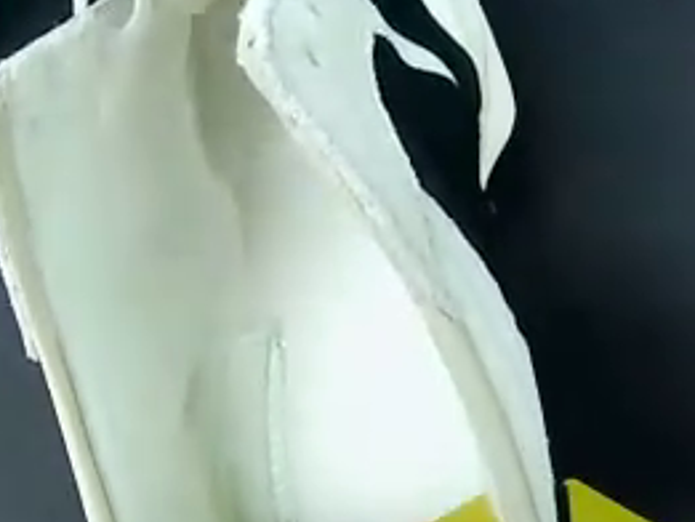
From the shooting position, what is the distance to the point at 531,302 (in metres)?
0.244

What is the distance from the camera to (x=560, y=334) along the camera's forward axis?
23.9 centimetres

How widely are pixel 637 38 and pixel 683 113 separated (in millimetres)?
49

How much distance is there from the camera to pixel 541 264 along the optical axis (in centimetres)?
24.5

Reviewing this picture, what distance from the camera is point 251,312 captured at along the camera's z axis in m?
0.177

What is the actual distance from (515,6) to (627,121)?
0.287ft

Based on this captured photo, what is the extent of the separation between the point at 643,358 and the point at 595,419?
0.037 m

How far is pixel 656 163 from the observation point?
23.9 cm

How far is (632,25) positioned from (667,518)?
0.258m

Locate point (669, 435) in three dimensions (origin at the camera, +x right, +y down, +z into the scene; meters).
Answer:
(0.145, 0.083, 0.219)

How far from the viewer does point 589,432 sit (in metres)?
0.229

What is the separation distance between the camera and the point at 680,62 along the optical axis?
24.4 centimetres

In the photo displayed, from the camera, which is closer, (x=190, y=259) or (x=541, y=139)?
(x=190, y=259)

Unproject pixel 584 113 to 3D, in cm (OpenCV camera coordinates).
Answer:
(11.3, -7.5, 25.2)

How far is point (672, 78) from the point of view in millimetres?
243

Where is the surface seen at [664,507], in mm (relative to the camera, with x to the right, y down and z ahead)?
(141, 119, 214)

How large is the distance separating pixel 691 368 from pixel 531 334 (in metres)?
0.080

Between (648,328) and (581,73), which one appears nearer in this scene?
(648,328)

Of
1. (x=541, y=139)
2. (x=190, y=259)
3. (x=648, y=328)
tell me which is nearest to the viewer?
(x=190, y=259)

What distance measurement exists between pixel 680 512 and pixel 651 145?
18.4cm

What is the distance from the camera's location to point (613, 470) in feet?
0.733

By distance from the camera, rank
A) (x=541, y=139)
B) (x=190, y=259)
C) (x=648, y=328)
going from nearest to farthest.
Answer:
(x=190, y=259) < (x=648, y=328) < (x=541, y=139)
